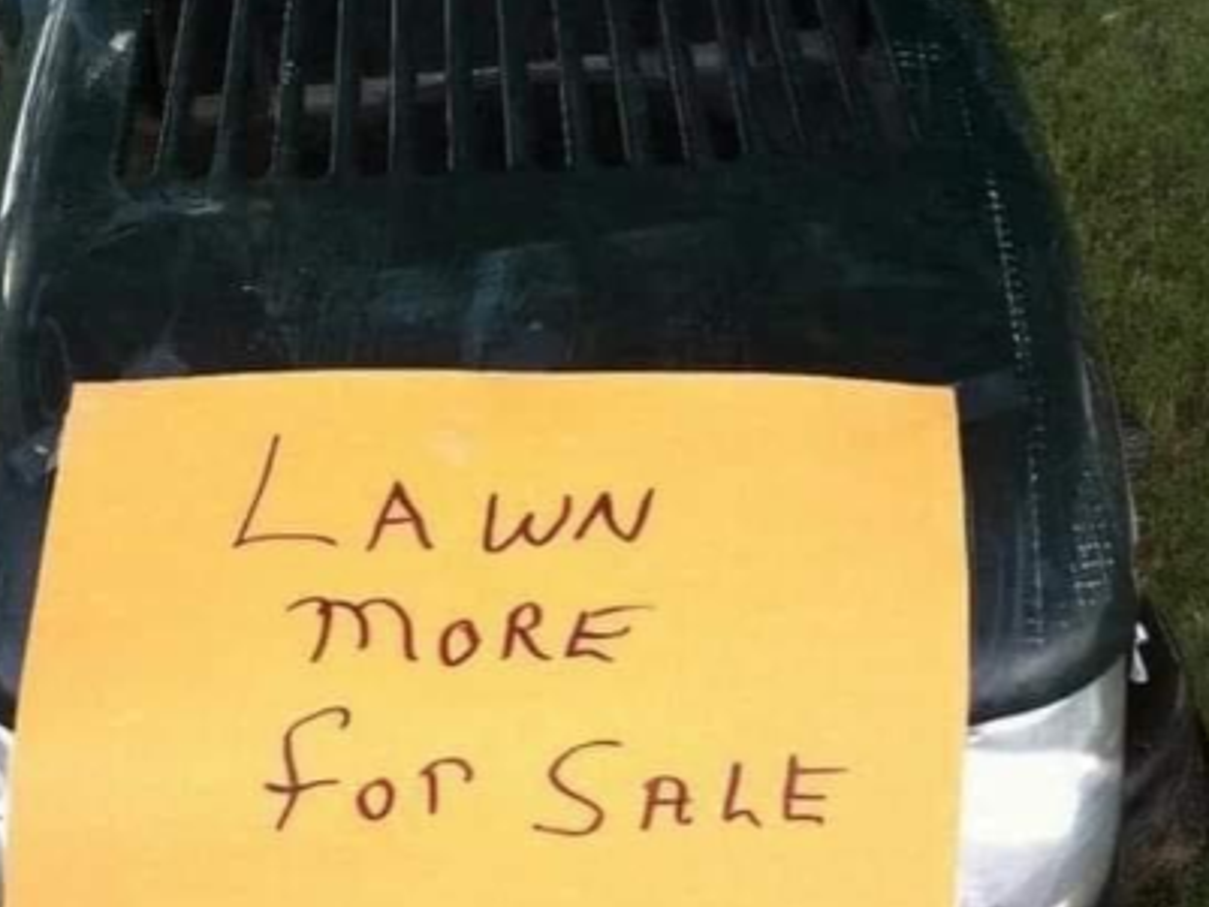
The rectangular sign located at column 498, row 727 is how far from the camera? I need it in centimeters. -> 136
Compute the depth of the point at column 514, row 94 in camera coordinates. I need it in centimeters. -> 157
Judging from the image, how far is the rectangular sign located at column 498, row 727 from the dark green hood located at column 535, row 91? I need it in centimeters. -> 35
How far does the dark green hood located at column 535, row 91 lie from the point of view of this shot? I need it in centimeters. -> 159
I want to know how far the point at column 13, row 311 is from the camera. I need it in centimeters. -> 149
How far is the point at column 616, row 775 away from the point at column 13, row 311? I need it in centimeters. -> 33
How far are the point at column 514, row 94 and the point at column 224, row 25 from each other? I need it in centimeters. -> 16
